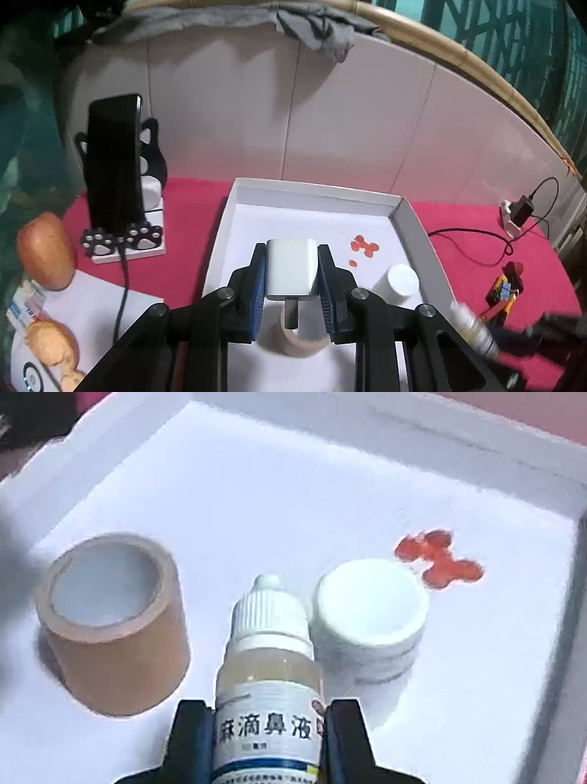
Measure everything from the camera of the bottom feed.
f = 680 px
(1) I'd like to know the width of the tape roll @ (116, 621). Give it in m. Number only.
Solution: 0.047
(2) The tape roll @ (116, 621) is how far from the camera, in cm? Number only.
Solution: 22.4
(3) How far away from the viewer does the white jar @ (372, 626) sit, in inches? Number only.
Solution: 7.9
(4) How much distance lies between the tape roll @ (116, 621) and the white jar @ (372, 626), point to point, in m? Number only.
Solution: 0.086
